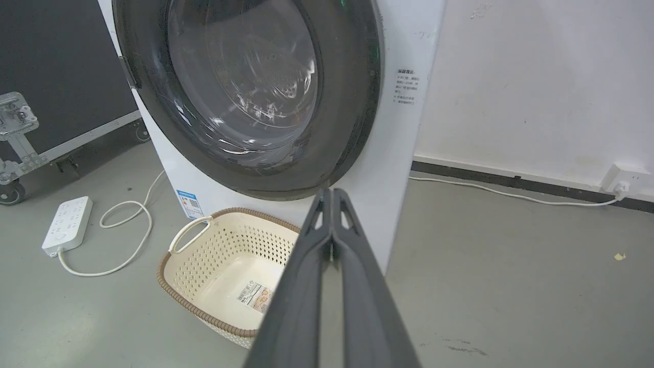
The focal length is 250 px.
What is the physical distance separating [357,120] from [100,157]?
4.501ft

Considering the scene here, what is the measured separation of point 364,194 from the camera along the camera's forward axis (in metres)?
0.474

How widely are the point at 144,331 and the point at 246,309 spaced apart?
0.726 feet

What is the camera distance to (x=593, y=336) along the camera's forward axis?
19.48 inches

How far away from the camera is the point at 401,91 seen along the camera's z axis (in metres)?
0.347

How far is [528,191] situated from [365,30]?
3.040 feet

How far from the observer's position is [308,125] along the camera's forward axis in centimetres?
40.7

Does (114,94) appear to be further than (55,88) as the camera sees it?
Yes

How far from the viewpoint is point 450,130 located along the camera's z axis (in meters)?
0.873

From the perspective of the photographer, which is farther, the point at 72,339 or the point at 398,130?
the point at 72,339

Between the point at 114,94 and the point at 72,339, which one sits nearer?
the point at 72,339

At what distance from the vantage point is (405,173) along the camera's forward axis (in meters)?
0.417

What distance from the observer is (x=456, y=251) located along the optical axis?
695mm

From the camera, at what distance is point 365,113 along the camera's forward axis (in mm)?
337

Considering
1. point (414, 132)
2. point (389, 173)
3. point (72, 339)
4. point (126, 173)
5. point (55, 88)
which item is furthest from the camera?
point (126, 173)

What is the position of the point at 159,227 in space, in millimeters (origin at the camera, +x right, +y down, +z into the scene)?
(-521, 143, 778)

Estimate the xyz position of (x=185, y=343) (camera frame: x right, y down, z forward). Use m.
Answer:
(-0.292, 0.338, 0.509)

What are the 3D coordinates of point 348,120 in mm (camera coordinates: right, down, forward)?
(33, -88, 357)

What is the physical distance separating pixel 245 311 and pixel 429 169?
79.8 centimetres

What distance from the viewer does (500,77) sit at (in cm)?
73.4

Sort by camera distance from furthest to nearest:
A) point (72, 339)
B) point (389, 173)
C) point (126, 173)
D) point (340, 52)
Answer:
1. point (126, 173)
2. point (72, 339)
3. point (389, 173)
4. point (340, 52)

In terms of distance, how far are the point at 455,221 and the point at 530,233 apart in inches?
8.46

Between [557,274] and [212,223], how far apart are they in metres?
0.883
